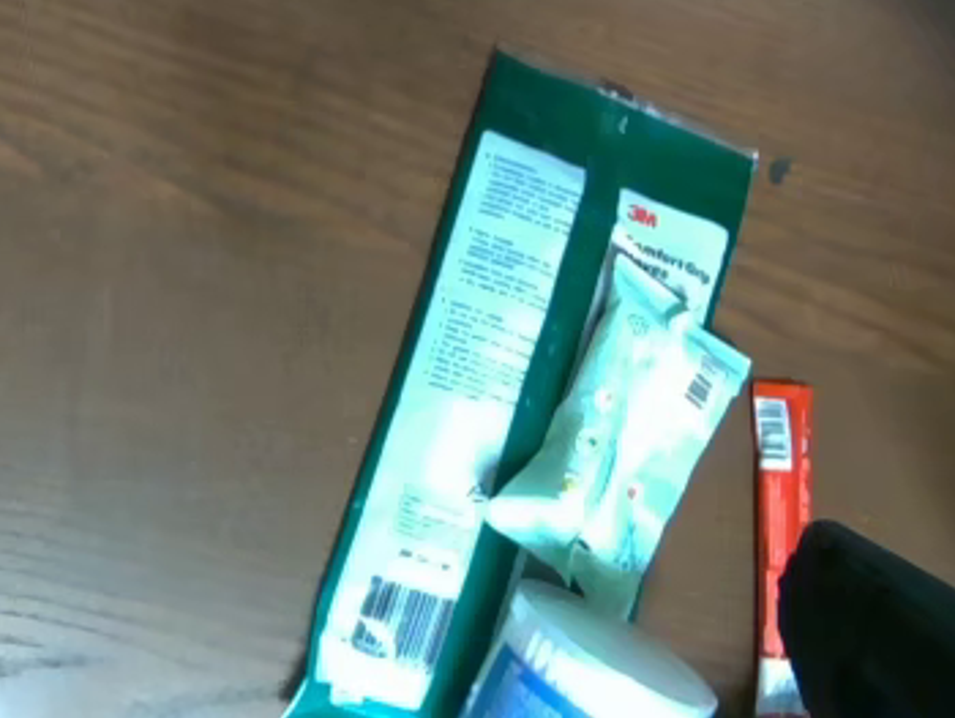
<question>From the camera's view, does putting your hand on the right side of the barcode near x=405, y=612 and pushing move the barcode toward the packet near x=588, y=503?</question>
<answer>no</answer>
<question>Turn the picture upside down. Is the barcode now to the right or left of the packet near x=588, y=503?</question>
<answer>right</answer>
<question>If objects were handed over in order from the top of the image to the bottom, which of the barcode or the packet near x=588, y=503 would be handed over last?</question>
<answer>the barcode</answer>
